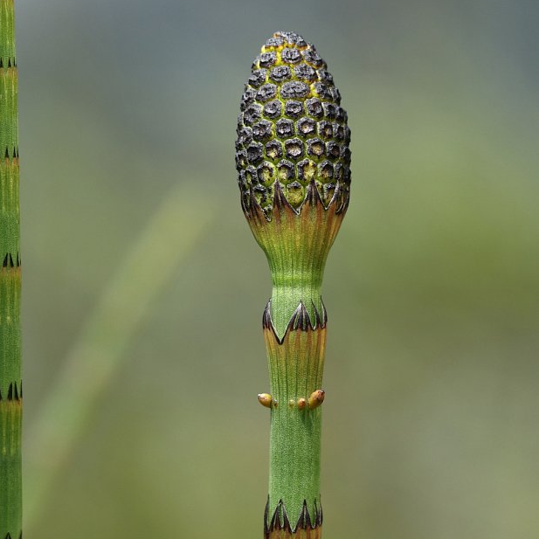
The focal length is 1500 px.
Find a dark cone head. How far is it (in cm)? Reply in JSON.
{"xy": [291, 128], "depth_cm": 14.3}
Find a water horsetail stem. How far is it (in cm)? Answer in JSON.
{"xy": [292, 333], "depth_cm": 14.5}
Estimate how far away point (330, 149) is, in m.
0.14
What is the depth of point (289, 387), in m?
0.14
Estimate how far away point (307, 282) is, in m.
0.15
